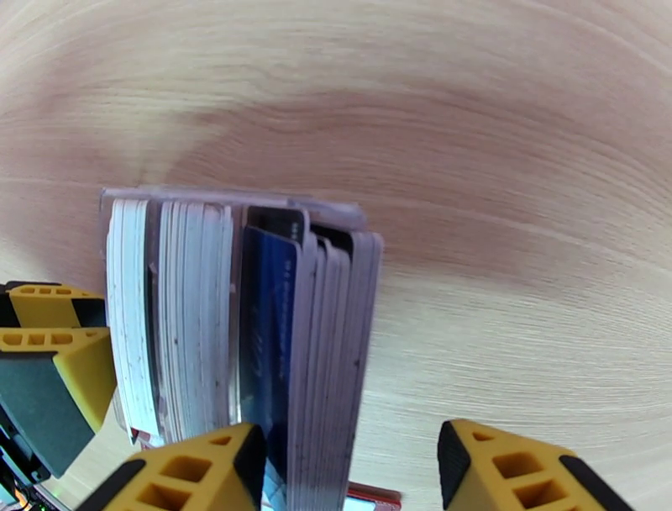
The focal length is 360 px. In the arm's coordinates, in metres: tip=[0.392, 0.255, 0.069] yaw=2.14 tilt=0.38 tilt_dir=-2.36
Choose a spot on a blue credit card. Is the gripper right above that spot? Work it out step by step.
Blue credit card: pixel (269, 254)
Where the gripper would land: (355, 440)
Gap right in the image ≈ -0.019 m
Gap up in the image ≈ 0.052 m
Image right, in the arm's axes = (cos(yaw), sin(yaw)) = (cos(2.14), sin(2.14)) = (-0.539, 0.842)
Image up, in the arm's axes = (-sin(yaw), cos(yaw)) = (-0.842, -0.539)
Move = gap right × image right + gap up × image up = -0.019 × (-0.539, 0.842) + 0.052 × (-0.842, -0.539) = (-0.034, -0.044) m
New position = tip + move = (0.392, 0.255) + (-0.034, -0.044) = (0.358, 0.211) m
Length of the move = √((-0.034)² + (-0.044)²) = 0.056 m
Lined up (within 0.02 m)? 0.056 ≥ 0.02, so no
